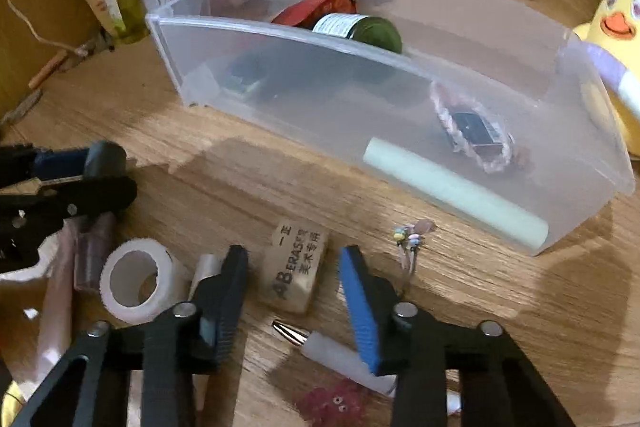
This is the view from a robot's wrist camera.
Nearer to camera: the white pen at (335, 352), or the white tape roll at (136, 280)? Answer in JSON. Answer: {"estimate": "white pen"}
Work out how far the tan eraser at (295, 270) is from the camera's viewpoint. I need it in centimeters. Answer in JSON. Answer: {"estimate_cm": 11.7}
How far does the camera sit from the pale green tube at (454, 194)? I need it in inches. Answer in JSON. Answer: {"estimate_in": 4.8}
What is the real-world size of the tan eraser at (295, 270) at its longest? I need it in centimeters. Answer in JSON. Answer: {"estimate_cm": 4.1}
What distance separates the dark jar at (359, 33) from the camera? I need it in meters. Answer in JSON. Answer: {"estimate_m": 0.148}
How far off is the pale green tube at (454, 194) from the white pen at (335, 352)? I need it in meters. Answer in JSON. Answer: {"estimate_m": 0.087}
